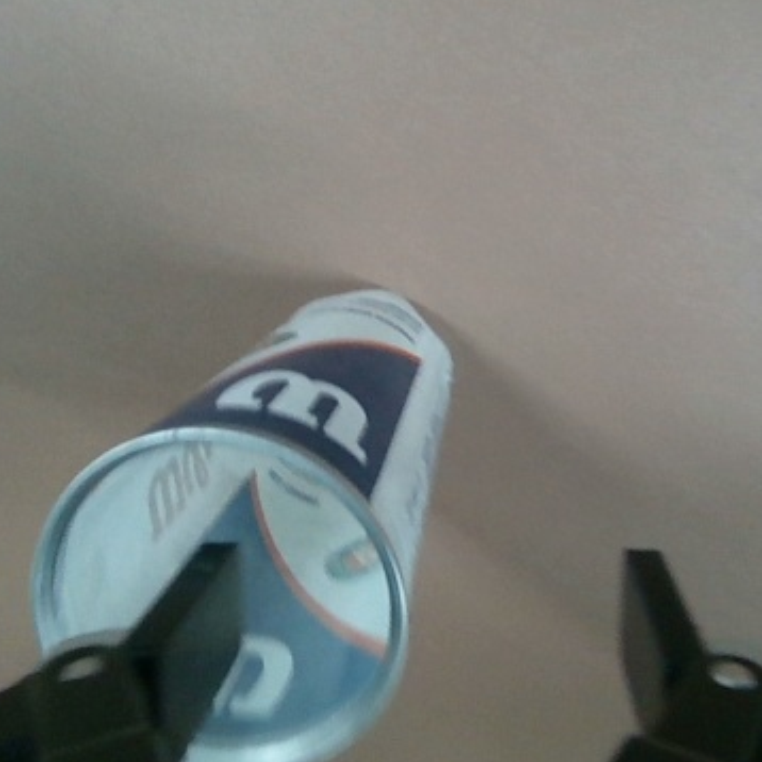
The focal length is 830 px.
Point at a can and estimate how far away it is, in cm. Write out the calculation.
Pixel: (299, 458)
Endpoints: (179, 409), (390, 697)
Size in the image = sqrt((390 - 179)^2 + (697 - 409)^2) = 357 px
Actual size: about 7.8 cm
Distance from the camera = focal length * actual size / size in the image = 830 * 7.8 / 357 = 18.1 cm
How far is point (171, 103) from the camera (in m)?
0.349
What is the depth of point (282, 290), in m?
0.361
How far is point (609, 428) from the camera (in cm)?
36.9
